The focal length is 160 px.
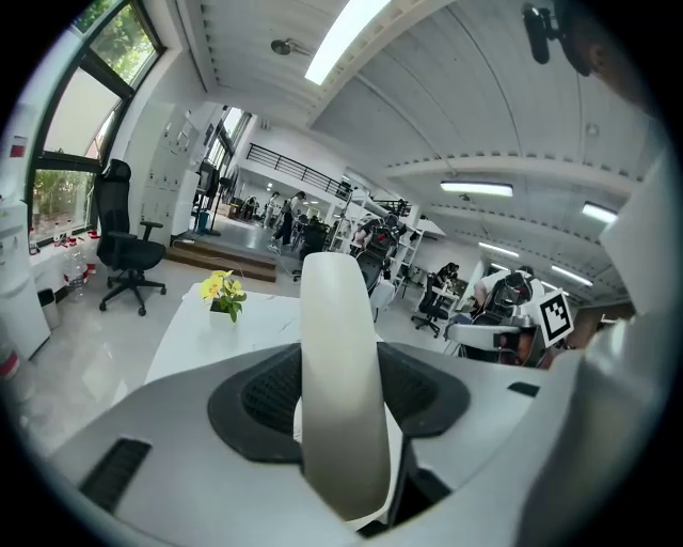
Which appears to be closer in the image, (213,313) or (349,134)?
(213,313)

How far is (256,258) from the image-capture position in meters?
2.630

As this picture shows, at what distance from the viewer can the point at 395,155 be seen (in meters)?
2.682

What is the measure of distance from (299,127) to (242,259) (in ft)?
8.446

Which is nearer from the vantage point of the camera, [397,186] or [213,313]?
[213,313]

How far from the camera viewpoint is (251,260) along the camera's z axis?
2.511 meters

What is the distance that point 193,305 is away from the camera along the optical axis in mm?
381

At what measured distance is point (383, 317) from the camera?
2845mm

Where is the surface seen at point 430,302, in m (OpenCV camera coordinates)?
(1.837, 0.666, 2.987)

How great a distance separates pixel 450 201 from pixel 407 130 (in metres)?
2.388

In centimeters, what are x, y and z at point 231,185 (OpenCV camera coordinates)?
(-213.7, -166.4, 259.5)

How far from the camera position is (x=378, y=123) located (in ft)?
6.458

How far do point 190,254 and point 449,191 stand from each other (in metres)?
5.079

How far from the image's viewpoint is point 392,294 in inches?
93.65

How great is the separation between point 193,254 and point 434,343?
13.701 feet

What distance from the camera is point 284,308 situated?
0.591 m

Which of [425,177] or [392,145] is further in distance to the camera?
[425,177]
